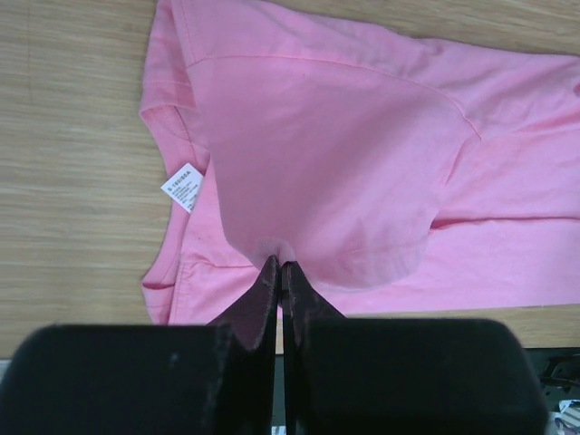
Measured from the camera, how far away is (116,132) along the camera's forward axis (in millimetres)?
267

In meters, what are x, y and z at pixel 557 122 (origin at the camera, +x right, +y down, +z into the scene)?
(0.247, -0.089, 0.325)

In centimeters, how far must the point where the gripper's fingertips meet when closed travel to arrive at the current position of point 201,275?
19.5

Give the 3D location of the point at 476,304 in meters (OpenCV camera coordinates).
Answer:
(0.209, 0.097, 0.399)

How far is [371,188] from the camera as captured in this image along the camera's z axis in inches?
12.20

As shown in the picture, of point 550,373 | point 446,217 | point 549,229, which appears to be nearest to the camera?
point 446,217

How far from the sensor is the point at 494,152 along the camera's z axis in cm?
32.7

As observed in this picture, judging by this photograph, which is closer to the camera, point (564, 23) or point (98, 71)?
point (98, 71)

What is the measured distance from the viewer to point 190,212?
29.7 cm

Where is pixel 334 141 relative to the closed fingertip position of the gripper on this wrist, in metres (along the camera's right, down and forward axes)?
(0.040, -0.084, 0.151)

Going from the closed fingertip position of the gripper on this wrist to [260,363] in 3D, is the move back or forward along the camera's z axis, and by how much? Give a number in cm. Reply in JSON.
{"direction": "back", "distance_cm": 10.3}

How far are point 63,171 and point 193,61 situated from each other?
13.1cm

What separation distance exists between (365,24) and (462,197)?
183 mm

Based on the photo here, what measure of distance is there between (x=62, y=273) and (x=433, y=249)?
34.6 centimetres

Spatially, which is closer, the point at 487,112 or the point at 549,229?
the point at 487,112

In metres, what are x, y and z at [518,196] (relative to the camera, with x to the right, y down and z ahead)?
(0.227, -0.023, 0.352)

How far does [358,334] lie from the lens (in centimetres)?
3.4

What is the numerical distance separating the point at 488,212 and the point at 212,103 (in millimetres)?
282

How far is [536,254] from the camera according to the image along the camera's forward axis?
386 mm

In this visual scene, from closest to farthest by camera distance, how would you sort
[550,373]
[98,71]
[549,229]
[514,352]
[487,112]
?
1. [514,352]
2. [98,71]
3. [487,112]
4. [549,229]
5. [550,373]

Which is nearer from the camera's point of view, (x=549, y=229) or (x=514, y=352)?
(x=514, y=352)

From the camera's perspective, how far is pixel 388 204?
1.055 feet

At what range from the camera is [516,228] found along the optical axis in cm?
36.5

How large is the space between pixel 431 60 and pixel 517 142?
0.396 feet

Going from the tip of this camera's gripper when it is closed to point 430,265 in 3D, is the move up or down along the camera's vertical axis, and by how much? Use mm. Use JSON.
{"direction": "down", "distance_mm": 29}

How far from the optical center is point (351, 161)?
0.990 feet

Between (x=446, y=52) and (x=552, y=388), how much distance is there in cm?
46.2
